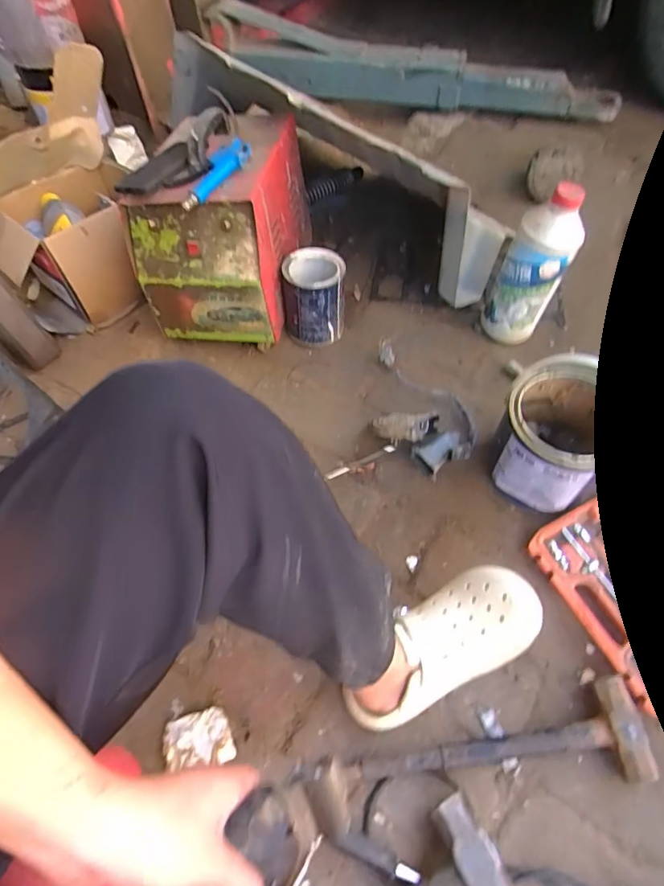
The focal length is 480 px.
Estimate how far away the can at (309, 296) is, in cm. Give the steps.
Opposite edges: (314, 246), (314, 346)
Real size ≈ 17.9 cm
Size in the image = 346 - 246 = 100 px
Depth = focal length × real size / size in the image = 480 × 17.9 / 100 = 85.9 cm
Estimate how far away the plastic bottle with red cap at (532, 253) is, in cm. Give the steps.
Opposite edges: (576, 183), (496, 343)
Real size ≈ 28.7 cm
Size in the image = √((576 - 496)² + (343 - 183)²) = 179 px
Depth = focal length × real size / size in the image = 480 × 28.7 / 179 = 77.0 cm
